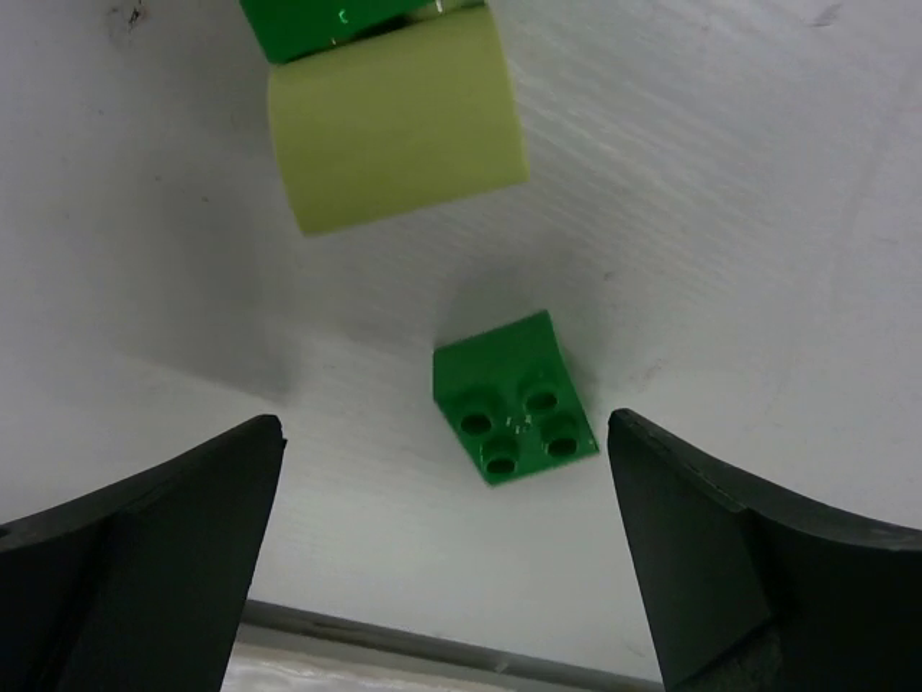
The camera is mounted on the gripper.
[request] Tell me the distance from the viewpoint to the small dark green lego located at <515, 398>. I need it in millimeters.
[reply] 133 millimeters.
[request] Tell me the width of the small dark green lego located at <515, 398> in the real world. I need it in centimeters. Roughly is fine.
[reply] 3 centimeters.
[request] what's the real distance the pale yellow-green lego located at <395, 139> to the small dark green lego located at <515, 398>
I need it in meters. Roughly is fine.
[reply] 0.07 meters.
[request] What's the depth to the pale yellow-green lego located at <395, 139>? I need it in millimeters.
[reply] 73 millimeters.
